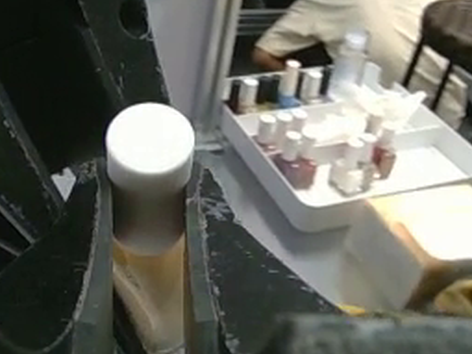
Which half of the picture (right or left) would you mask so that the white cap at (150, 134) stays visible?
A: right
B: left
A
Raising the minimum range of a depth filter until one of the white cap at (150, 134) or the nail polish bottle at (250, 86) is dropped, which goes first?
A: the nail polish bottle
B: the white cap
B
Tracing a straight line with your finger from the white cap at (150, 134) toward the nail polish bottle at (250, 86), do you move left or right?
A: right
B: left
A
